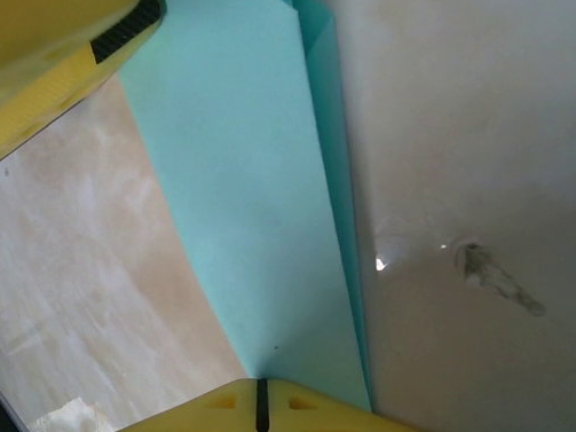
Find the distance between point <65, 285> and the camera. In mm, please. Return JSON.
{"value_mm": 160}
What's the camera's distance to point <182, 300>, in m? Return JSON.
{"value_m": 0.108}
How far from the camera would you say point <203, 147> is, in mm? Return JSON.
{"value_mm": 87}
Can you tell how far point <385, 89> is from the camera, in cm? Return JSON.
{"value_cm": 6.1}
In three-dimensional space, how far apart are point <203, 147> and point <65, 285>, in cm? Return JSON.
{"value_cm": 10.5}
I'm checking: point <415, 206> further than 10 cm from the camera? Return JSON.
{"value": false}
